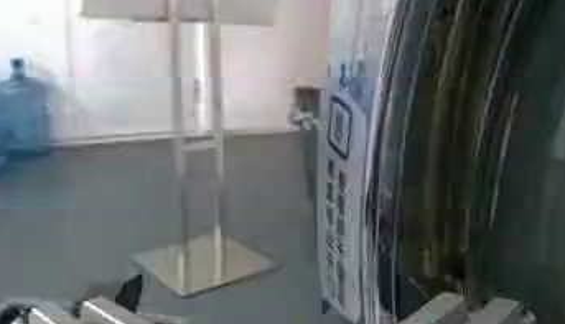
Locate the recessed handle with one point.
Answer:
[466,112]

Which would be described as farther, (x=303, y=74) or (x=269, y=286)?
(x=303, y=74)

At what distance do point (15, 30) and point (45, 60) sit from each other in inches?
8.95

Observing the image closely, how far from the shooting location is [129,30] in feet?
10.140

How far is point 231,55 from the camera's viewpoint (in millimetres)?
3261

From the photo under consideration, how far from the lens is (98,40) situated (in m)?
3.049

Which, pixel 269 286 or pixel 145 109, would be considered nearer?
pixel 269 286

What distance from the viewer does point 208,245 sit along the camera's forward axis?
1.588 m

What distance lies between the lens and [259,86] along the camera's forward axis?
131.59 inches

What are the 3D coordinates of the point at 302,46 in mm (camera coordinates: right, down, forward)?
(114, -723, 3380)

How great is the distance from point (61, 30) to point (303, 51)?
1462 mm

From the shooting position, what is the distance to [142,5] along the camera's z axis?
1318mm

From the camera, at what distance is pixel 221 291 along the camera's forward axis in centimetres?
132.8

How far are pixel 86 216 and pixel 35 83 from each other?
134.5 cm

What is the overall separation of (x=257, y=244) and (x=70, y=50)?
201.7 cm

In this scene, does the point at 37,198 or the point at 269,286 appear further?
the point at 37,198

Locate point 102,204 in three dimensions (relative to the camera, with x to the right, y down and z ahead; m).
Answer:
(-0.704, 0.167, 2.050)

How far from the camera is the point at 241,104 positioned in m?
3.324
